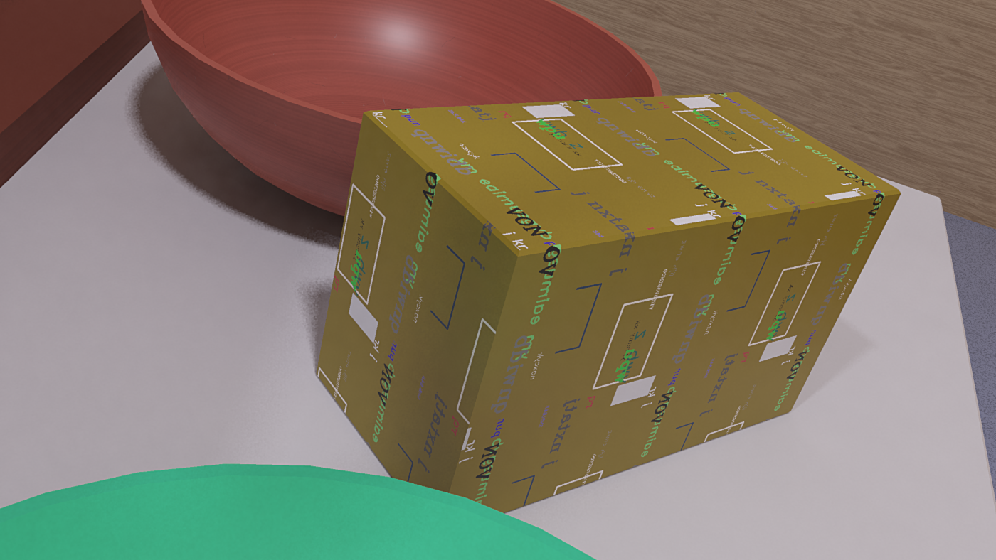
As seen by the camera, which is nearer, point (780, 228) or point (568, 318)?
point (568, 318)

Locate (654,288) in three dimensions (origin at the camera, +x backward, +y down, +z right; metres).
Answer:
(-0.219, 0.002, 0.034)

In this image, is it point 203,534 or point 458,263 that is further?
point 458,263

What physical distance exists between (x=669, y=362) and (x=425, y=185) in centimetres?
7.6

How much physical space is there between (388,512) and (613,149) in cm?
10.2

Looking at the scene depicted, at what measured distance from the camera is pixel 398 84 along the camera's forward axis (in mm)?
412

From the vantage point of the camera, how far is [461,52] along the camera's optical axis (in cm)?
41.8

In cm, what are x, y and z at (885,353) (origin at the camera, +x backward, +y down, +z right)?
(-34.5, 2.5, 13.3)

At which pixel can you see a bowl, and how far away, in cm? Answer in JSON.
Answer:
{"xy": [370, 72], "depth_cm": 41.1}

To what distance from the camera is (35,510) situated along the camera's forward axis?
164 mm

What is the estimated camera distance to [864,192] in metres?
0.253

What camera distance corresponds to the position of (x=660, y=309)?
22.5cm

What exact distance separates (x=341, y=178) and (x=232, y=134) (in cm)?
3.6

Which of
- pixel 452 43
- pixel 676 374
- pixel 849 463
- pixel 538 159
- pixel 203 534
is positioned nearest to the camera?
pixel 203 534

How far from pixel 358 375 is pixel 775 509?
4.49 inches

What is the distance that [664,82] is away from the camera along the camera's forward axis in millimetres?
2680

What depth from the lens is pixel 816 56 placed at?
8.305 ft

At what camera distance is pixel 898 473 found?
0.945 ft
